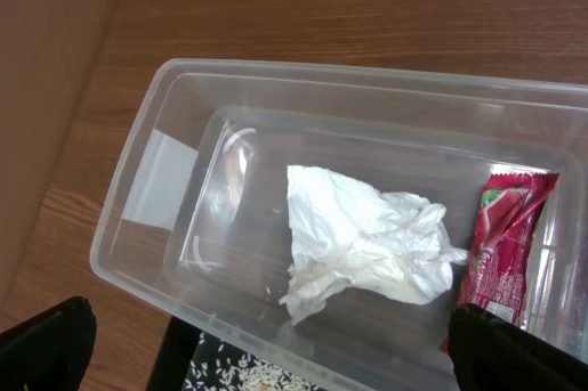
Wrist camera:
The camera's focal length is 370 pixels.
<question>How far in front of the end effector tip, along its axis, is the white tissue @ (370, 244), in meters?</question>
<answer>0.154 m.</answer>
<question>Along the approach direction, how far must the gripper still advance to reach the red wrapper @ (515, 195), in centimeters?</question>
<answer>15.5 cm.</answer>
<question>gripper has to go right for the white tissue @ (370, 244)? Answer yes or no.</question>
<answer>Yes.</answer>
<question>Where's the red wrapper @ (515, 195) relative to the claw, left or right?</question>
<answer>Right.</answer>
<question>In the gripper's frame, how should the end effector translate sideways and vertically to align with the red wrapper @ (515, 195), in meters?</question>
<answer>0.167 m right and 0.045 m down.</answer>
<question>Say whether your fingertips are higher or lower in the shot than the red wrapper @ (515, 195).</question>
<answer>Lower.</answer>
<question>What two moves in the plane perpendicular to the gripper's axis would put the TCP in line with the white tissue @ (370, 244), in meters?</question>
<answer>0.071 m right and 0.085 m down.</answer>
